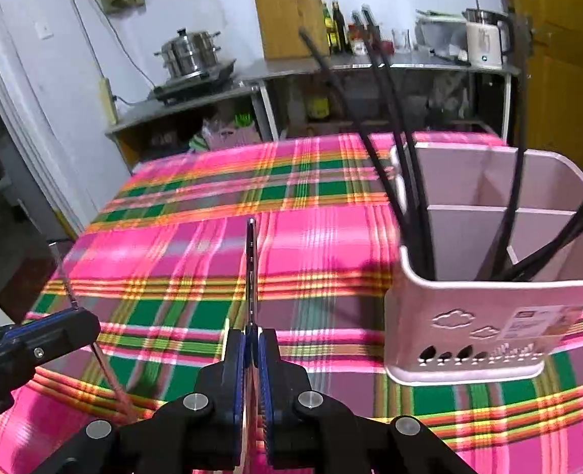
Can you measure pixel (421,162) to pixel (328,31) (inches)? A rough figure will do. Digits only.
55
Give an estimate of the distance between pixel (335,4) and pixel (257,130). Answer in inches. A rough figure will do. Digits only.
30
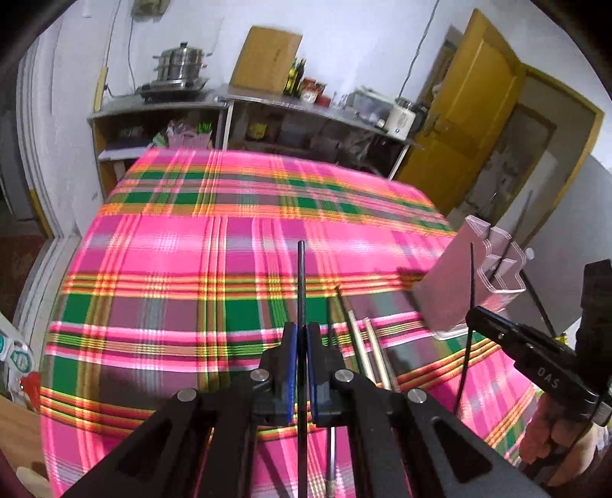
Can you measure pixel (159,288) to pixel (389,406) (inches)? A rough figure will do. Digits only.
9
Give an estimate of the distance between pixel (294,81) and pixel (134,314). Answer in inches. A rough figure will do. Digits only.
59
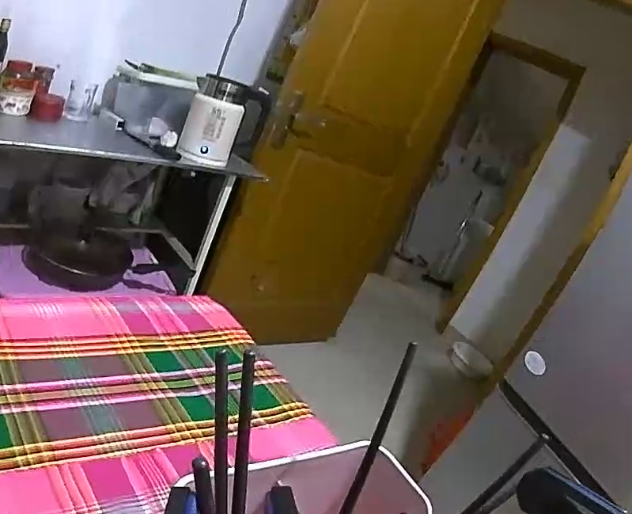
Can you measure pixel (222,337) to pixel (531,6) (inches)? A rough figure will do. Digits only.
130
Give an estimate of the distance between pixel (382,32) and pixel (441,62). Answer in inches. A rough figure will do. Digits only.
14
